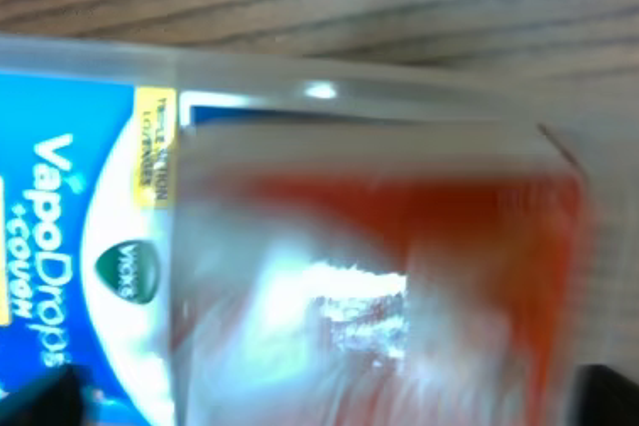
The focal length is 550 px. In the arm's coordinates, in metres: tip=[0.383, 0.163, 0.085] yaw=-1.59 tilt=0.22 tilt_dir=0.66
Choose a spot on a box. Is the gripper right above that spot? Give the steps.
Box: at (44, 232)
Where the gripper would land: (364, 227)
Offset right in the picture ≈ -0.090 m
Offset up in the picture ≈ 0.006 m
Picture right, in the arm's axes = (cos(yaw), sin(yaw)) = (cos(-1.59), sin(-1.59)) = (-0.019, -1.000)
Picture up, in the arm's axes = (-sin(yaw), cos(yaw)) = (1.000, -0.019)
Move = offset right * picture right + offset up * picture up = -0.090 * (-0.019, -1.000) + 0.006 * (1.000, -0.019) = (0.008, 0.090) m
Goal = tip + move = (0.383, 0.163) + (0.008, 0.090) = (0.391, 0.253) m
Distance to move = sqrt(0.008^2 + 0.090^2) = 0.090 m
Lined up (within 0.02 m)? 0.090 >= 0.02, so no
